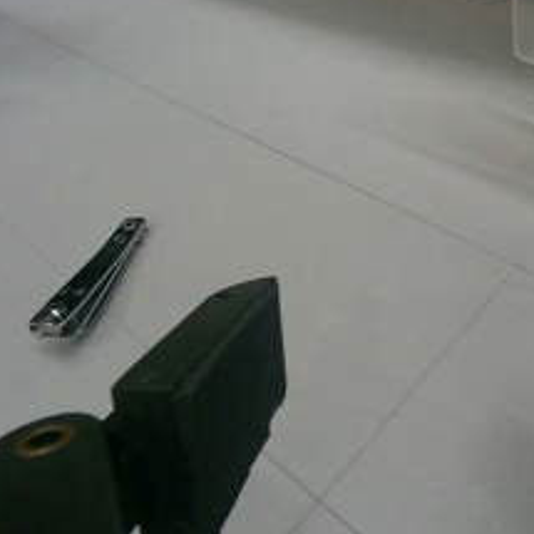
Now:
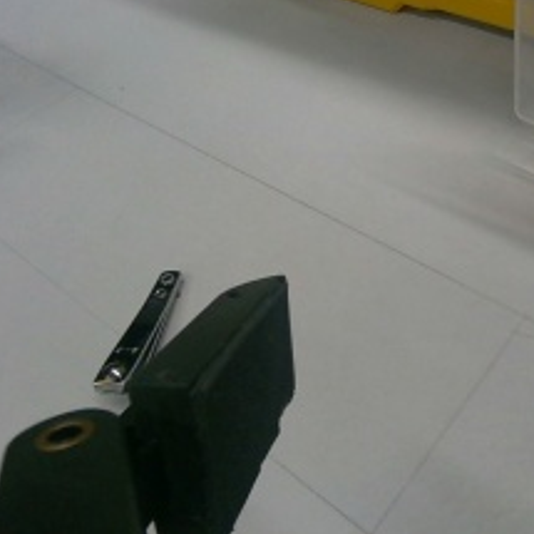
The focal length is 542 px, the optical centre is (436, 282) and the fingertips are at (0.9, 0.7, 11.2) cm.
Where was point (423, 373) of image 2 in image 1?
[396, 325]
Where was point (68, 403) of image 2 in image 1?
[5, 349]
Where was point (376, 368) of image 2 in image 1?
[344, 319]
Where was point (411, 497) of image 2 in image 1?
[370, 459]
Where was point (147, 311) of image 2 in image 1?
[103, 256]
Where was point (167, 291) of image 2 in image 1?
[128, 237]
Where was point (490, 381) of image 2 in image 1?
[472, 333]
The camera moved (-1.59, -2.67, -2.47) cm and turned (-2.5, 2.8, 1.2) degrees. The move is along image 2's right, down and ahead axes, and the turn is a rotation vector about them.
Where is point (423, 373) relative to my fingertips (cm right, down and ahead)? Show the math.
In image 1: (396, 325)
Lens distortion: small
With the camera's turn undone = (396, 325) rotated by (2.5, -2.8, -1.2) degrees = (370, 303)
Parallax in y = 303 - 373 = -70 px
Pixels from centre = 303 - 282 = 21 px
Depth = (focal length * move down - pixels from centre * move ahead) / parallax = (542 * (-2.67) - 21 * (-2.47)) / (-70) = (-1447.14 - (-51.87)) / (-70) = -1395.27 / (-70) = 19.9 cm
Right of the camera = (x - centre x) * depth / focal length = (423 - 436) * 19.9 / 542 = -0.5 cm
Down from the camera = (y - centre y) * depth / focal length = (373 - 282) * 19.9 / 542 = 3.3 cm
From the fingertips = (right, down, depth) - fingertips = (-0.5, 3.3, 19.9) - (0.9, 0.7, 11.2) = (-1.4, 2.6, 8.7) cm
Between the fingers? no
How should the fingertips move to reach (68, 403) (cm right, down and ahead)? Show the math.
In image 1: (5, 349)
Lens distortion: small
With the camera's turn undone = (5, 349) rotated by (2.5, -2.8, -1.2) degrees = (-36, 337)
Parallax in x = -36 - 68 = -104 px
Pixels from centre = -36 - 436 = -472 px
Depth = (focal length * move right - pixels from centre * move ahead) / parallax = (542 * (-1.59) - (-472) * (-2.47)) / (-104) = (-861.78 - 1165.84) / (-104) = -2027.62 / (-104) = 19.5 cm
Right of the camera ~ -13.4 cm
Down from the camera ~ 4.4 cm
From the fingertips = (right, down, depth) - fingertips = (-13.4, 4.4, 19.5) - (0.9, 0.7, 11.2) = (-14.3, 3.7, 8.3) cm
Between the fingers? no
